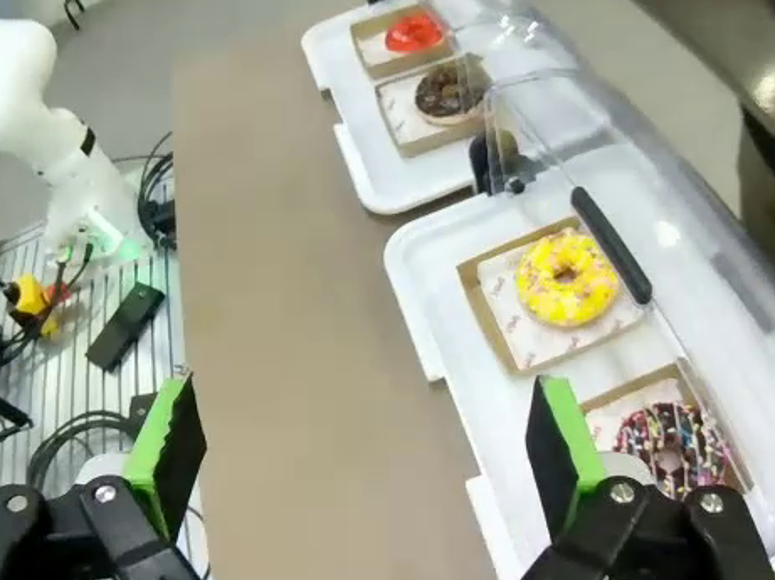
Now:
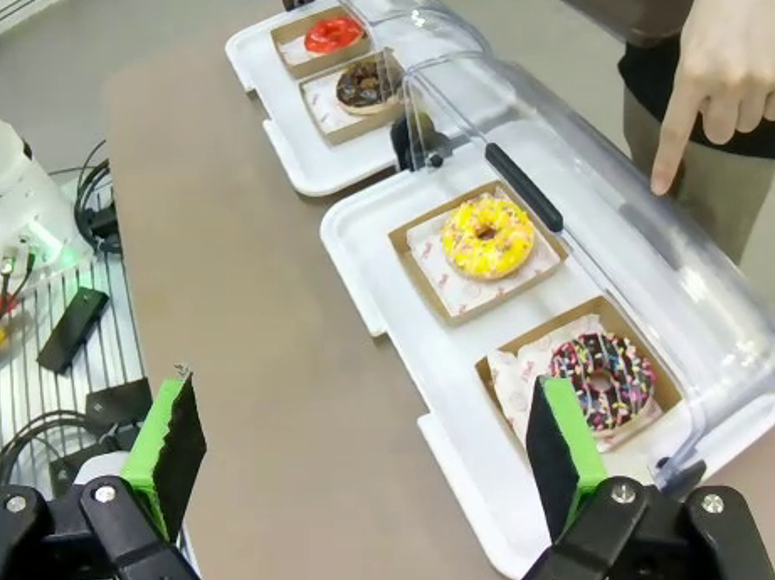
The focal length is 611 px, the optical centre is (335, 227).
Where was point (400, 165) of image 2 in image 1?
[478, 187]
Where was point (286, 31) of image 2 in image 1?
[367, 26]
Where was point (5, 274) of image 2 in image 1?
[61, 263]
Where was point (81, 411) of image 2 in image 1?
[125, 413]
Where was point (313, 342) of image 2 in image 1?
[365, 378]
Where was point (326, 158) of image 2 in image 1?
[399, 172]
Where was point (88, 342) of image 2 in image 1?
[139, 341]
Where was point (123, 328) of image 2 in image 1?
[175, 330]
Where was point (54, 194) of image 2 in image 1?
[116, 183]
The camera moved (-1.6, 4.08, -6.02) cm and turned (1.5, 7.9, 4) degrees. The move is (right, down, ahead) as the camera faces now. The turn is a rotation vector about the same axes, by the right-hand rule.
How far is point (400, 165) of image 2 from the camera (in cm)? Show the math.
Same point in image 1: (478, 187)
Lens distortion: small
Corrected for the turn = (478, 187) rotated by (-1.5, -7.9, -4) degrees = (389, 197)
Parallax in y = 197 − 165 = 32 px
Pixels from centre = 197 − 227 = -30 px
Depth = (focal length × move down − pixels from centre × move ahead) / parallax = (611 × 4.08 − (-30) × (-6.02)) / 32 = (2492.88 − 180.6) / 32 = 2312.28 / 32 = 72.3 cm
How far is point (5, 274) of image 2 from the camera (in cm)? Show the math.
Same point in image 1: (61, 263)
Lens distortion: too large to triangulate
Estimated depth ≈ 94.5 cm
